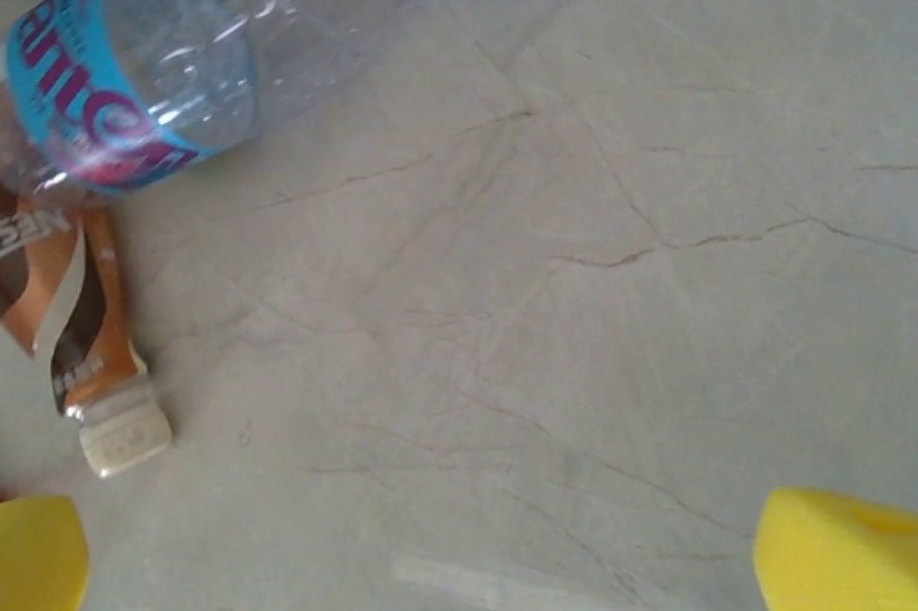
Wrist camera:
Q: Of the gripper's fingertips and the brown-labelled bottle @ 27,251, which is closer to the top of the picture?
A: the brown-labelled bottle @ 27,251
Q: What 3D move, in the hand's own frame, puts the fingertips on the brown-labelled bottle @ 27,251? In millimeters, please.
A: 145 to the left, 41 down and 172 forward
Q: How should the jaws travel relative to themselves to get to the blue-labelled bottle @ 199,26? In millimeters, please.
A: 66 to the left, 42 up and 158 forward
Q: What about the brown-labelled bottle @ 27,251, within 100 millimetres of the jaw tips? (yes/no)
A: no
